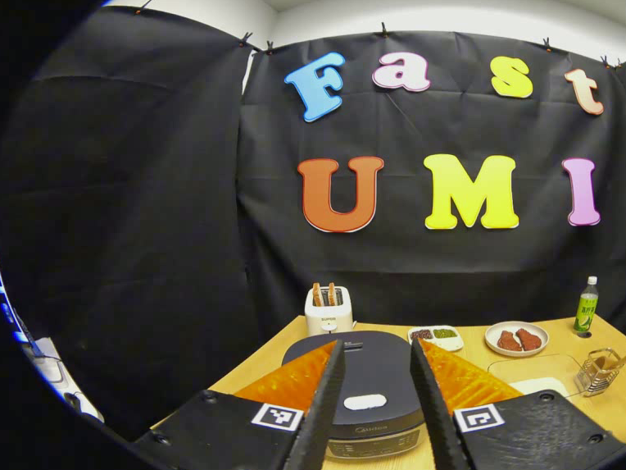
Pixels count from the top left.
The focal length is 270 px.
Find the depth of the point at [200, 239]. Use centimetres. Just the number. 89.1
dist the point at [278, 145] to the point at [217, 94], in centimetres? Just the number. 37.5
Depth estimate for the point at [252, 98], please. Use centimetres. Just the number. 99.3
What distance is there between the point at [369, 224] and the point at [590, 180], in centimetres? Just the number. 90.1
the depth at the point at [217, 94], in centimetres? Just the number. 86.9
Less than 67 centimeters between the lens and the point at [278, 145]? Yes or no? No
the depth at the point at [377, 104], in centimetres? Just the number. 85.3
